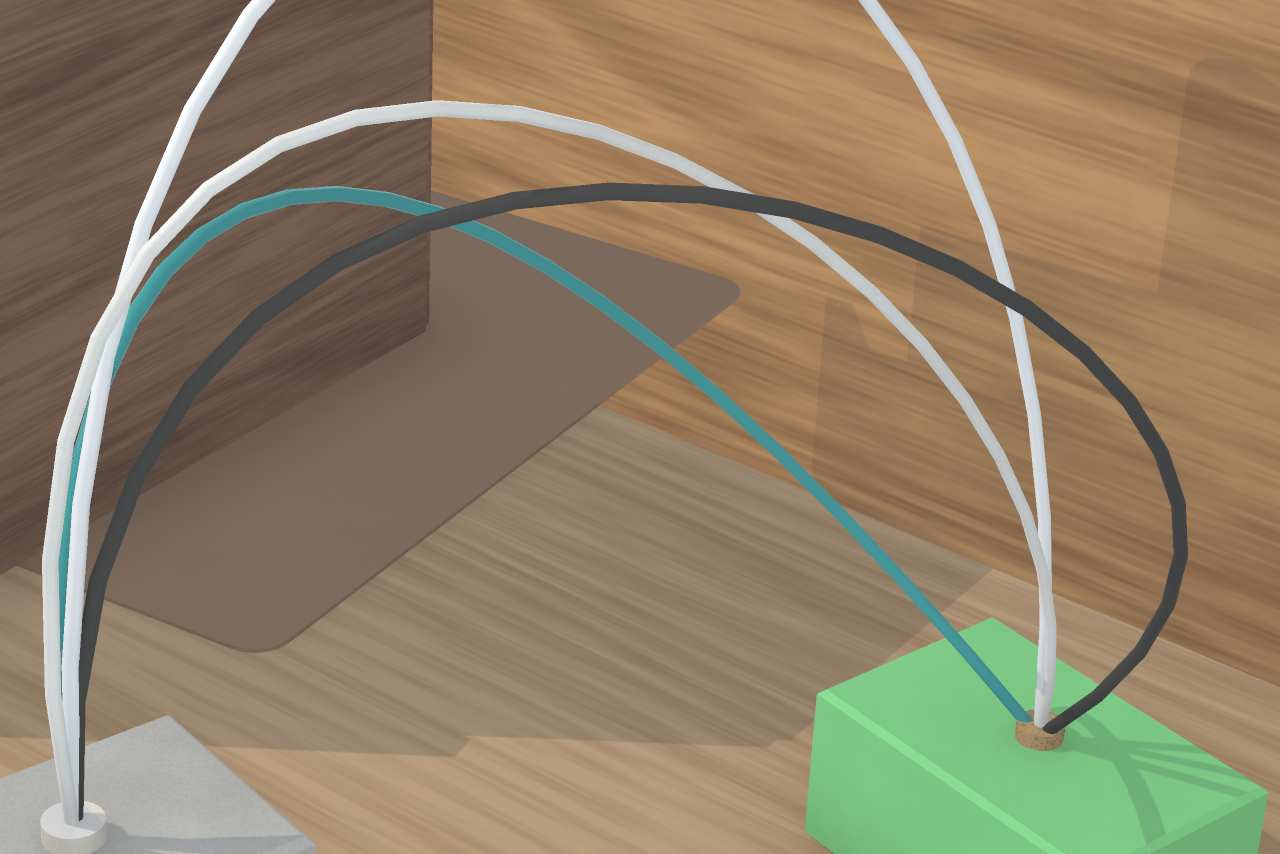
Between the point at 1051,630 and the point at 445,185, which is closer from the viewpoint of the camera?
the point at 1051,630

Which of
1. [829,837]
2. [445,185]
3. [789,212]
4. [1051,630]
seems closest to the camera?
[789,212]

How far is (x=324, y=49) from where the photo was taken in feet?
3.722

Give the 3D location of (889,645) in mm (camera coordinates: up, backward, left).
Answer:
(-76, -1063, -86)

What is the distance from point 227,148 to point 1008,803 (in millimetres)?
394

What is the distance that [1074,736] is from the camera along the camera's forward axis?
36.26 inches

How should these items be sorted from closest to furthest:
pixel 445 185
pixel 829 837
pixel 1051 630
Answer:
pixel 1051 630 < pixel 829 837 < pixel 445 185

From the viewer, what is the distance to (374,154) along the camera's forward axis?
1.181 meters

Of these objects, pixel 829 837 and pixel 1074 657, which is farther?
pixel 1074 657

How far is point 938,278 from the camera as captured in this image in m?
1.524

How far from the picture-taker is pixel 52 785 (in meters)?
0.704

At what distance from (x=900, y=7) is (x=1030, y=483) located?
0.812ft

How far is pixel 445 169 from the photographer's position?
1.710m

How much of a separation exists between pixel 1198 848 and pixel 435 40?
89.8 centimetres

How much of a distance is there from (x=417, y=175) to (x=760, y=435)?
14.23 inches

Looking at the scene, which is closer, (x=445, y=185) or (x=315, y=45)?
(x=315, y=45)

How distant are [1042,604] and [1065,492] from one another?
65.1cm

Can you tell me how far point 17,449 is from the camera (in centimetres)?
106.1

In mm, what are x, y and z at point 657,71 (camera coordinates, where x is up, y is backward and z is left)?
(184, -1588, -9)

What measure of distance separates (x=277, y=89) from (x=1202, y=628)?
602 millimetres

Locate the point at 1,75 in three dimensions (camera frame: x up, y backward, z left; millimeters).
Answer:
(114, -996, 207)

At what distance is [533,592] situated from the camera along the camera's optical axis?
1.083m

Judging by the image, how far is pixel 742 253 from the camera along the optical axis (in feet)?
5.241
